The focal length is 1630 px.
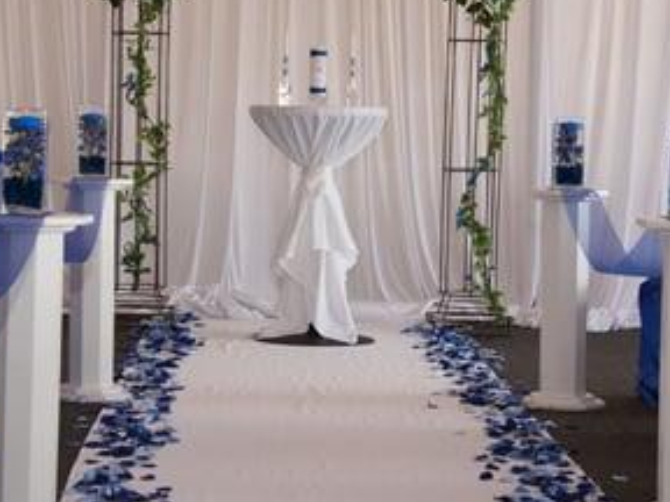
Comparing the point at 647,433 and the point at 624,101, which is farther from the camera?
the point at 624,101

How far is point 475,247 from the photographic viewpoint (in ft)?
26.4

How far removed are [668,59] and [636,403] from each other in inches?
121

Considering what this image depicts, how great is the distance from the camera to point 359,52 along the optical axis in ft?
29.6

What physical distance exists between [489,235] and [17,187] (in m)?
4.48

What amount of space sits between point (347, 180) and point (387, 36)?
0.83 m

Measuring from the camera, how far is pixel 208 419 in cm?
567

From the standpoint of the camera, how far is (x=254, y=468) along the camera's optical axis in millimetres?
4906

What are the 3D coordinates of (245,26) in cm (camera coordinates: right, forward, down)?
(-49, 891, -123)

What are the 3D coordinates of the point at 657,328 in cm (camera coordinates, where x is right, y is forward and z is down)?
(119, 608, 29)

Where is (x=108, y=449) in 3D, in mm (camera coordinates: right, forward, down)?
(-712, 5121, 624)

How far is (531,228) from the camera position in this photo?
29.1ft

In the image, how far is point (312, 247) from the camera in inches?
292

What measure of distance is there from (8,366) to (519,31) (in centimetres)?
541

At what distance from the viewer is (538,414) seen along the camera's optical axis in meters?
5.93

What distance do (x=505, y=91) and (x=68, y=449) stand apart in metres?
4.37

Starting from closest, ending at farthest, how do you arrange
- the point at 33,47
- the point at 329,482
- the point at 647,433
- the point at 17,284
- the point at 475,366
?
the point at 17,284 < the point at 329,482 < the point at 647,433 < the point at 475,366 < the point at 33,47

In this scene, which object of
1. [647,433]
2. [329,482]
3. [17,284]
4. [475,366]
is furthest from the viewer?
[475,366]

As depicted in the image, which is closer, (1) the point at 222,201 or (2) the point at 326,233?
(2) the point at 326,233

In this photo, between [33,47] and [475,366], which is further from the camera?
[33,47]

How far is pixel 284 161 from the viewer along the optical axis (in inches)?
356

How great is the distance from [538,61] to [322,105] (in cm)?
178

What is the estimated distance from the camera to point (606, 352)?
7620 mm
